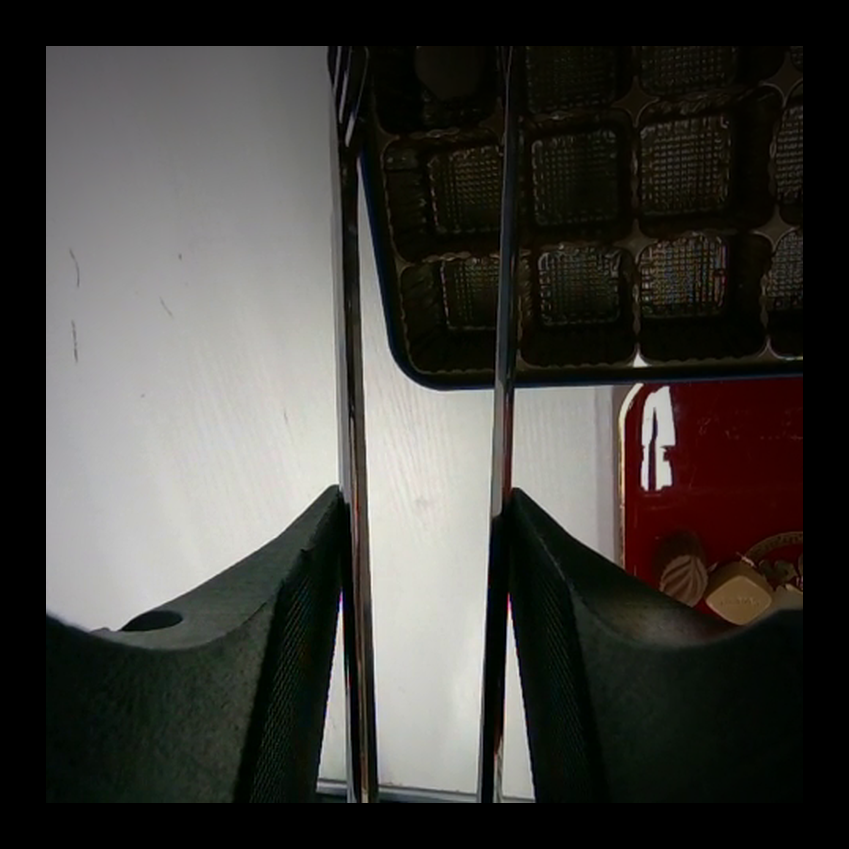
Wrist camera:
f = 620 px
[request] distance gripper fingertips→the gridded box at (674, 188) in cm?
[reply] about 17.2 cm
